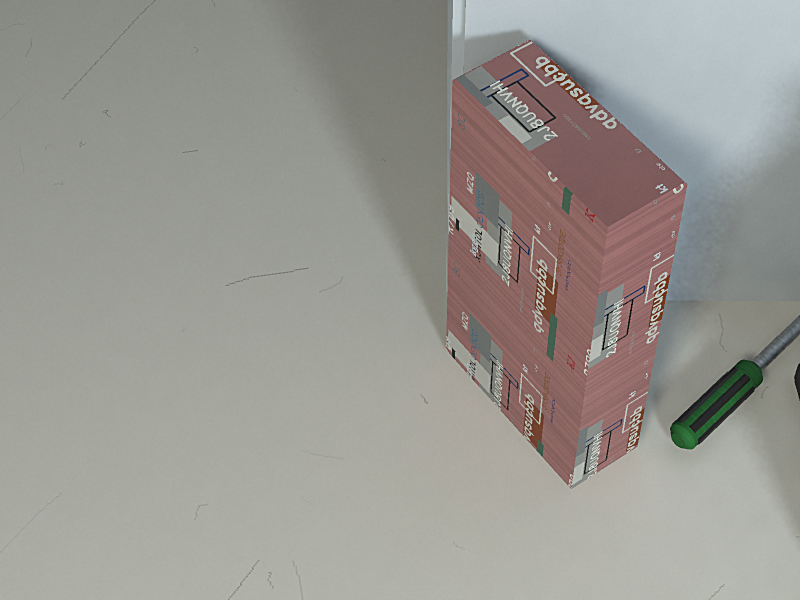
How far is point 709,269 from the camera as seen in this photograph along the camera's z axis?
2.542 ft

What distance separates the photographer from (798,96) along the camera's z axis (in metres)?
0.69

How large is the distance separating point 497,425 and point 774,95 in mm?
187

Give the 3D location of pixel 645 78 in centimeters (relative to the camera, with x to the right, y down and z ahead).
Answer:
(9.8, -8.8, 67.9)

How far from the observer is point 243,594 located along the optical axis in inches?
27.68

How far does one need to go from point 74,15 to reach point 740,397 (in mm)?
412

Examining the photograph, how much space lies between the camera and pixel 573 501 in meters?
0.73

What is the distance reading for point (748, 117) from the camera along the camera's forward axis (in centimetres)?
69.6

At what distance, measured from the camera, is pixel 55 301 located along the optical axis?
0.80m

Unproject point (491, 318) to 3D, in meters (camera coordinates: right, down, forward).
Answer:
(0.038, 0.008, 0.715)

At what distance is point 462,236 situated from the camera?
0.70m

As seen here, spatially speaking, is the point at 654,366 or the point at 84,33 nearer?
the point at 654,366

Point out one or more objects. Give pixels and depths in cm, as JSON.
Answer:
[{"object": "screwdriver", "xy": [728, 393], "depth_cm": 74.4}]

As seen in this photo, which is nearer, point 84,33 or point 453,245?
point 453,245

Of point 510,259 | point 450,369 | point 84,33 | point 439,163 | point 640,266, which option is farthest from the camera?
point 84,33

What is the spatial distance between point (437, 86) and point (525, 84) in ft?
0.81

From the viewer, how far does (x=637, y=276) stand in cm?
63.2

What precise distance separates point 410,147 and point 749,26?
9.35 inches
